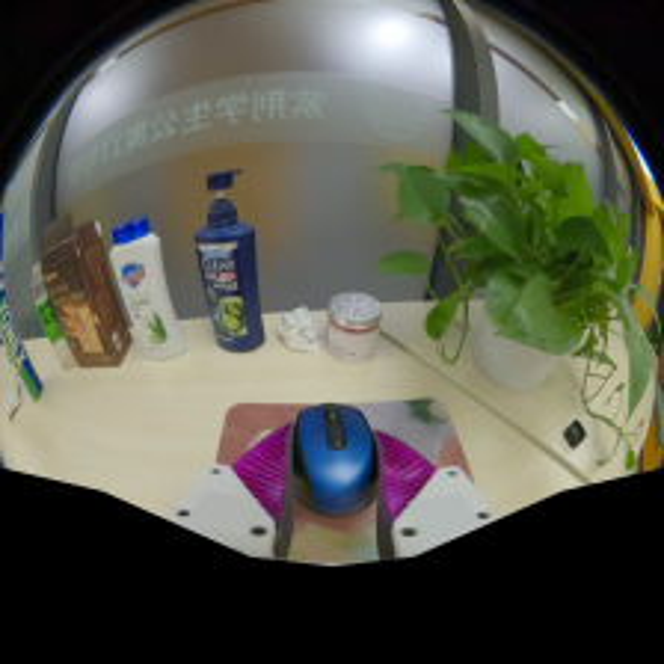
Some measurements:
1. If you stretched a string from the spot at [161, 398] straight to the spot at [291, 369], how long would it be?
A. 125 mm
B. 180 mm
B
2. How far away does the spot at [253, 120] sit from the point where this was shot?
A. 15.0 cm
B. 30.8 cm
B
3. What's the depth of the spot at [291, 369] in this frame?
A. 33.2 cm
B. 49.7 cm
A
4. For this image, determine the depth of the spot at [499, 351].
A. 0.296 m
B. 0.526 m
A
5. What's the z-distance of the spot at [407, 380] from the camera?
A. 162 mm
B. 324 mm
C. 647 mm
B
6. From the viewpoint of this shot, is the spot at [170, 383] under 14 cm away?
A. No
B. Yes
A
